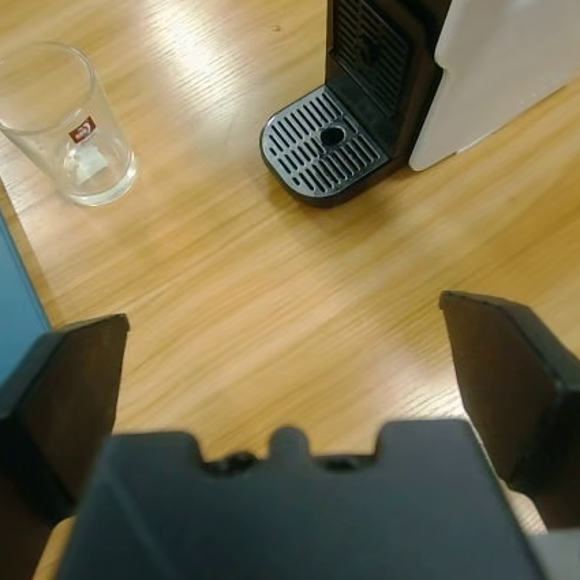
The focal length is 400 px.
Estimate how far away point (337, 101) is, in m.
0.309
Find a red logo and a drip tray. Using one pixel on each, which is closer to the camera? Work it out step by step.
Red logo: at (79, 134), depth ≈ 25.7 cm
Drip tray: at (317, 148), depth ≈ 30.5 cm
Comparison: 25.7 < 30.5
Closer to the camera: red logo
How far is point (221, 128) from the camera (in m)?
0.339
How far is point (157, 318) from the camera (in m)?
0.303
